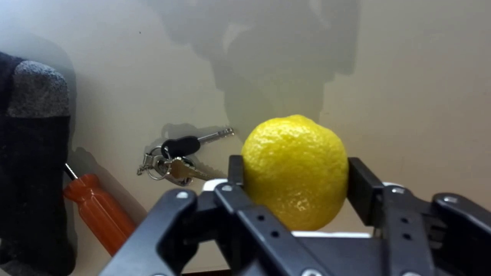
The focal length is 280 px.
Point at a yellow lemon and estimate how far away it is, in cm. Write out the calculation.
Location: (295, 191)
Edge pixels: (251, 133), (342, 205)
Span in the image = √((342 - 251)² + (205 - 133)²) = 116 px
Real span ≈ 6.4 cm
Distance from the camera = focal length × real span / span in the image = 280 × 6.4 / 116 = 15.4 cm
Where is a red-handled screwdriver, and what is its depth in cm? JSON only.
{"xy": [101, 212], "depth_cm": 23.7}
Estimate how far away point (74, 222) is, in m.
0.277
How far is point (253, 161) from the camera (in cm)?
15.2
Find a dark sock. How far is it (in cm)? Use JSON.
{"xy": [35, 173], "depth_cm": 23.1}
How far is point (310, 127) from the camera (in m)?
0.156
